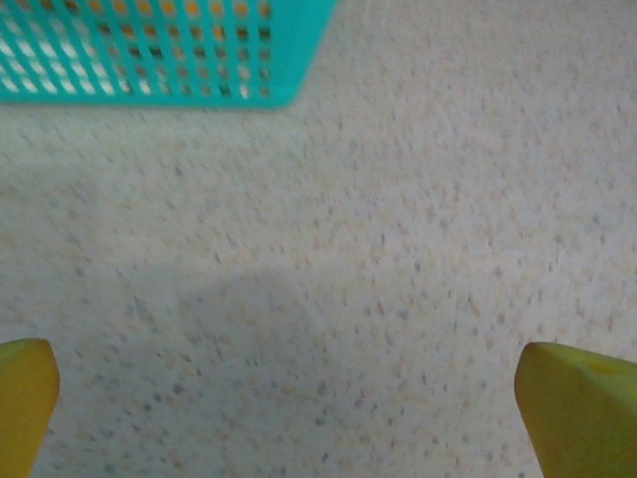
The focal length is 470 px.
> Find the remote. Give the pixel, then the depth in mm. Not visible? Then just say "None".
None
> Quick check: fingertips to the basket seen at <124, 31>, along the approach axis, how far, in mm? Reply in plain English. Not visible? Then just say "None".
156 mm along the approach axis.
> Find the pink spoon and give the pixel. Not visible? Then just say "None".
None
